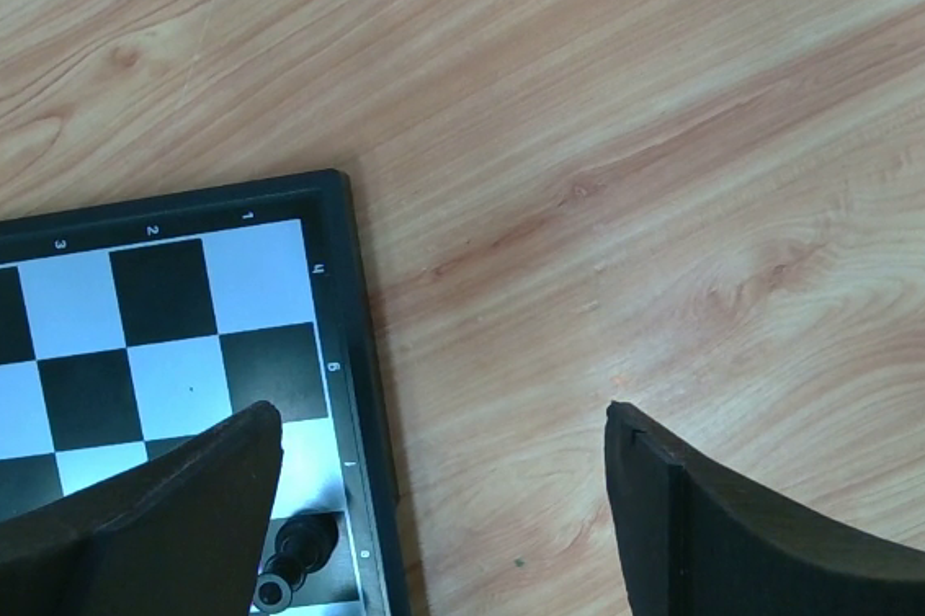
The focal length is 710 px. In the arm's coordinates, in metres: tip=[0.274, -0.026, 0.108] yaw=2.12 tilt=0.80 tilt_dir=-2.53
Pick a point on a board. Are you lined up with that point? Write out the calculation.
Board: pixel (15, 352)
Going straight down, the gripper lands at: (468, 366)
Error right in the image ~ -0.150 m
Error up in the image ~ 0.005 m
Image right, in the arm's axes = (cos(yaw), sin(yaw)) = (cos(2.12), sin(2.12)) = (-0.522, 0.853)
Image up, in the arm's axes = (-sin(yaw), cos(yaw)) = (-0.853, -0.522)
Move = error right * image right + error up * image up = -0.150 * (-0.522, 0.853) + 0.005 * (-0.853, -0.522) = (0.074, -0.131) m
New position = tip + move = (0.274, -0.026) + (0.074, -0.131) = (0.348, -0.157) m
Length of the move = sqrt(0.074**2 + (-0.131)**2) = 0.150 m
Lined up (within 0.02 m)? 0.150 >= 0.02, so no
